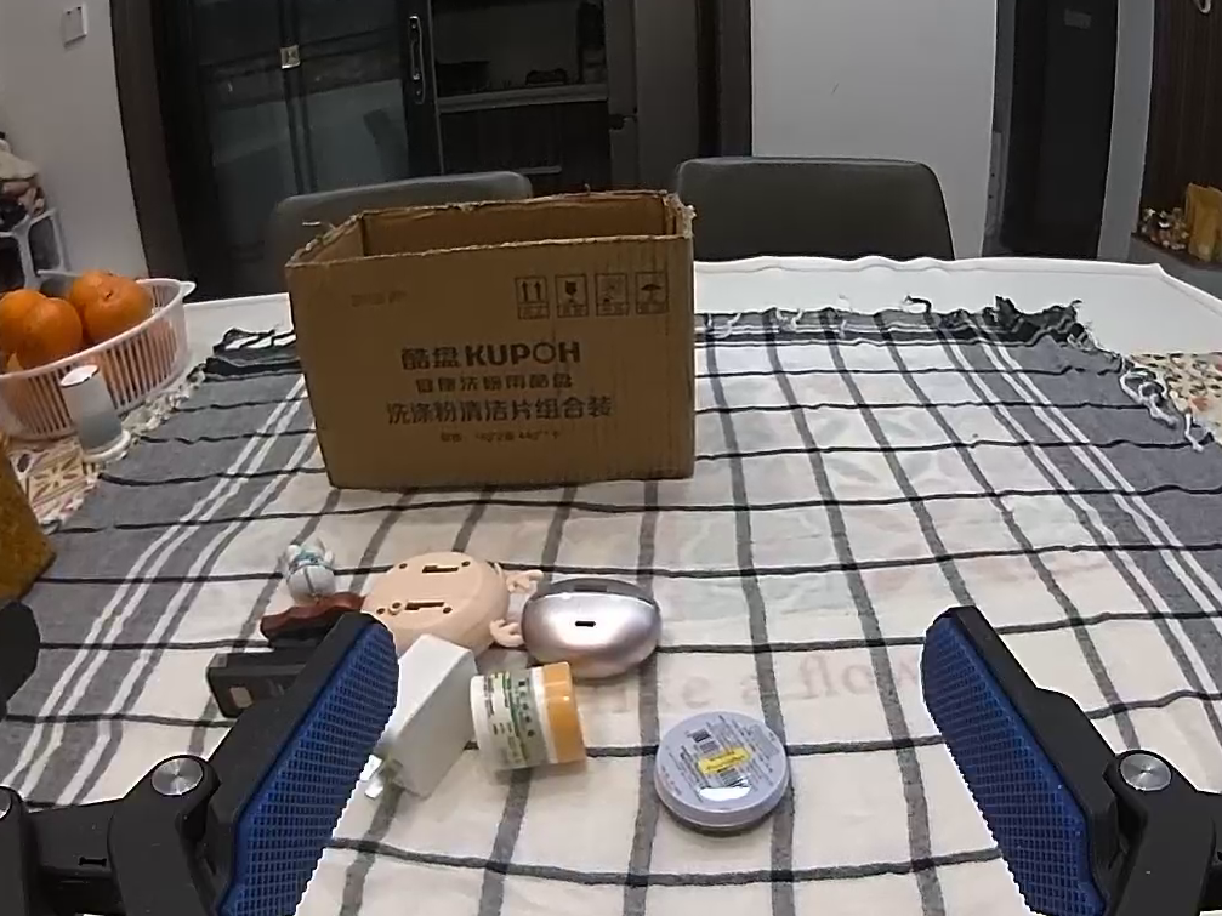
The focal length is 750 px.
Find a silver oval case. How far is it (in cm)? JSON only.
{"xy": [592, 626], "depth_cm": 31.1}
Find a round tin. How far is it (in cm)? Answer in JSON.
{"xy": [721, 771], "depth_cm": 25.1}
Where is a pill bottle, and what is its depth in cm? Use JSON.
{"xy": [527, 718], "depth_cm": 25.7}
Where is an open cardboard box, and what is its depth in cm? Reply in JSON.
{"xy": [507, 357], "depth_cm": 40.8}
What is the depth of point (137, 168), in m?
1.506
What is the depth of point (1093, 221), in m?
2.817
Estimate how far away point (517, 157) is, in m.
3.402
